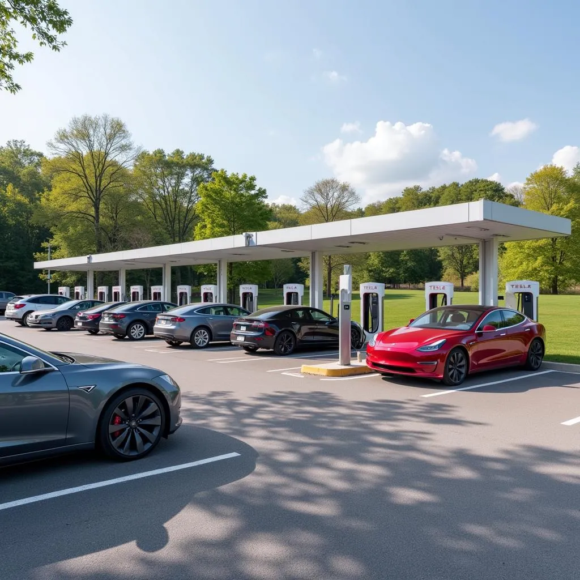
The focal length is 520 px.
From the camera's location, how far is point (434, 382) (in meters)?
9.32

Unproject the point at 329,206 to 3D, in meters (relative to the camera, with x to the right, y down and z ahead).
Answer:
(3.47, -7.26, 44.78)

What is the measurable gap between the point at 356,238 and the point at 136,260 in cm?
1518

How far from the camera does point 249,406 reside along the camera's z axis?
720cm

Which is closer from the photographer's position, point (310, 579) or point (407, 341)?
point (310, 579)

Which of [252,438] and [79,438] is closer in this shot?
[79,438]

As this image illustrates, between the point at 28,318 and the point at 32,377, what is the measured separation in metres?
20.7

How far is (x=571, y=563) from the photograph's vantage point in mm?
3061

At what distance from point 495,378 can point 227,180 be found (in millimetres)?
32958

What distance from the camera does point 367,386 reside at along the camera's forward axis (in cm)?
894

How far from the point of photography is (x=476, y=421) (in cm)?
645

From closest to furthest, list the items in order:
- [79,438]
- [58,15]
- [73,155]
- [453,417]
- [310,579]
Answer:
1. [310,579]
2. [79,438]
3. [453,417]
4. [58,15]
5. [73,155]

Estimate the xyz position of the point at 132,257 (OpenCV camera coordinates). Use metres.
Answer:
(-8.05, -1.66, 26.31)

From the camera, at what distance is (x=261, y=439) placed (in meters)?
5.57

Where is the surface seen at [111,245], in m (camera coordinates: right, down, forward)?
(-16.86, -4.19, 48.62)

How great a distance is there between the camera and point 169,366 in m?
11.4

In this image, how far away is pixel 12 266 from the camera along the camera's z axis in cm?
5353

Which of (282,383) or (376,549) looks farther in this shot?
(282,383)

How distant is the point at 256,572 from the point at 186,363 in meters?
9.11

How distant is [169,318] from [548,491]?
12.5 metres

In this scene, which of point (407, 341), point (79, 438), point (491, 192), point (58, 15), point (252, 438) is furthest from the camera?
point (491, 192)

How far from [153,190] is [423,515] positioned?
55071 mm

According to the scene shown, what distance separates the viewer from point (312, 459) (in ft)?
16.1
